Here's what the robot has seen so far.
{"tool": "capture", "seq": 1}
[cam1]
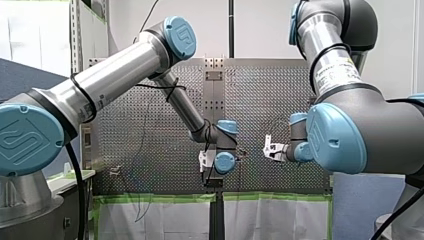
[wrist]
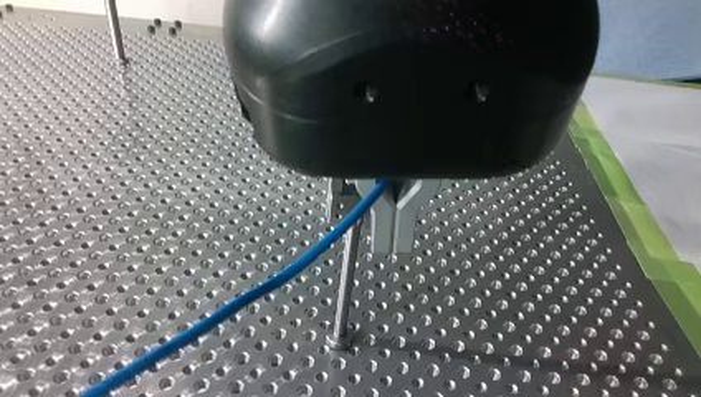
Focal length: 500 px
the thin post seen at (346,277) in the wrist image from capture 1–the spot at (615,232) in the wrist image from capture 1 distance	11.5 inches
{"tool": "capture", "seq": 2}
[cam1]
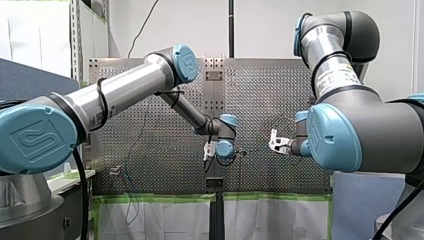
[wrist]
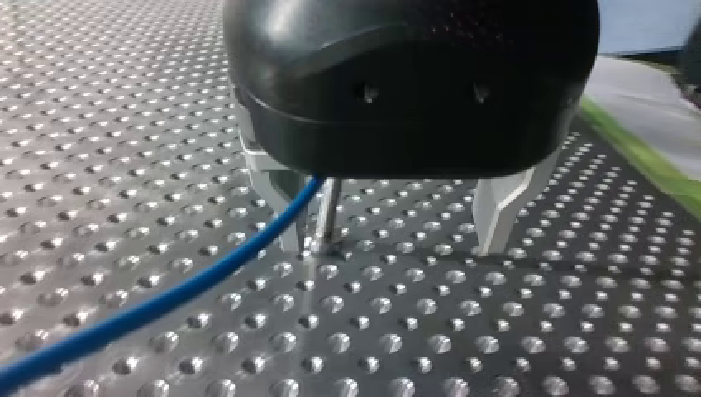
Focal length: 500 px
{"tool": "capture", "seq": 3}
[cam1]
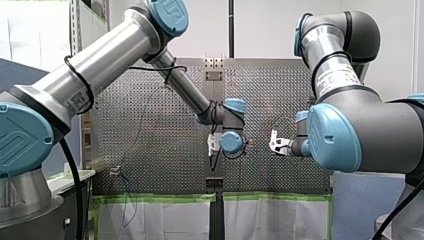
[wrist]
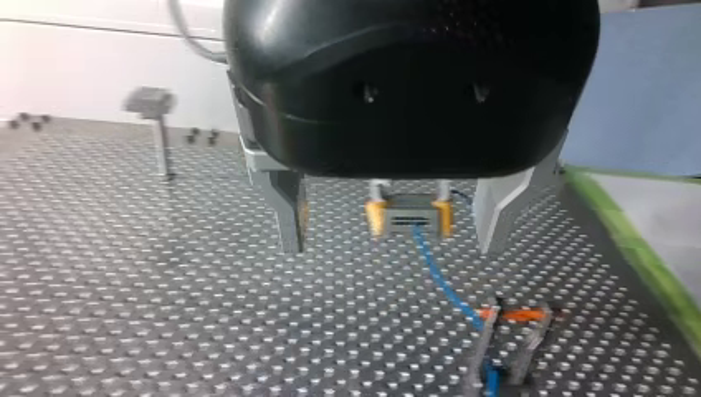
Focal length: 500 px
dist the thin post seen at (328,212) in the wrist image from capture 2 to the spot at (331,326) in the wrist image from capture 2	2.1 inches
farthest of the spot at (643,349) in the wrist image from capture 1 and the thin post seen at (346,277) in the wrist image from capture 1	the spot at (643,349) in the wrist image from capture 1
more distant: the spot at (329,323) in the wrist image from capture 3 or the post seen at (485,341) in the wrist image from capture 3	the spot at (329,323) in the wrist image from capture 3
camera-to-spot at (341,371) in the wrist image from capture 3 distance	15.5 inches
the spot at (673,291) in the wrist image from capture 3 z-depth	21.0 inches
